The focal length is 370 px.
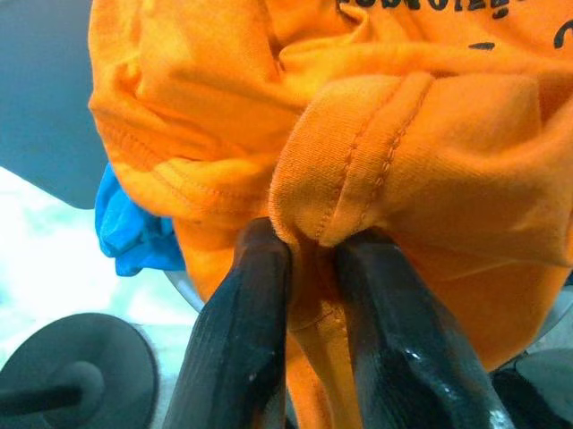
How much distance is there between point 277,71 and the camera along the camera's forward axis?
96mm

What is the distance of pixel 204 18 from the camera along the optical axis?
9.2cm

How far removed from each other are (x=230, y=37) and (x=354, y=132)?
45mm

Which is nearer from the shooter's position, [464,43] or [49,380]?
[464,43]

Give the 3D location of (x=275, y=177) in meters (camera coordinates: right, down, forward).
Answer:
(-0.003, -0.008, 0.079)

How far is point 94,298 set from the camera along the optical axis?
749mm

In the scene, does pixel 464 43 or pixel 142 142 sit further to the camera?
pixel 142 142

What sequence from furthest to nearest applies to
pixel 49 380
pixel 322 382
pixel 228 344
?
1. pixel 49 380
2. pixel 322 382
3. pixel 228 344

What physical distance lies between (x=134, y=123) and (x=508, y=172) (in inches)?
4.11

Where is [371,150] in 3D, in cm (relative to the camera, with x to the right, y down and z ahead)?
(1.6, -1.2, 7.0)

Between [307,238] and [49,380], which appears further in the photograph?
[49,380]

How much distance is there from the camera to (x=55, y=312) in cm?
73.6

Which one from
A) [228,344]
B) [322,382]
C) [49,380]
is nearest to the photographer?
[228,344]

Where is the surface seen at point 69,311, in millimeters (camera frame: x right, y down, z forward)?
(-449, 198, 739)

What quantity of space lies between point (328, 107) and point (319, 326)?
55mm

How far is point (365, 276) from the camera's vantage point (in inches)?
2.71

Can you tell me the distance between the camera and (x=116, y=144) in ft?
0.407

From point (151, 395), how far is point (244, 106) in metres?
0.715

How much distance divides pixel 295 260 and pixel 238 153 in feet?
0.138

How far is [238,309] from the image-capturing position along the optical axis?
62 mm

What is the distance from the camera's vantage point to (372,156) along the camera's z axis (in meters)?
0.070

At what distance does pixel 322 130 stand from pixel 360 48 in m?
0.037

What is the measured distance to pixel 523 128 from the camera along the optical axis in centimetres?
7.4
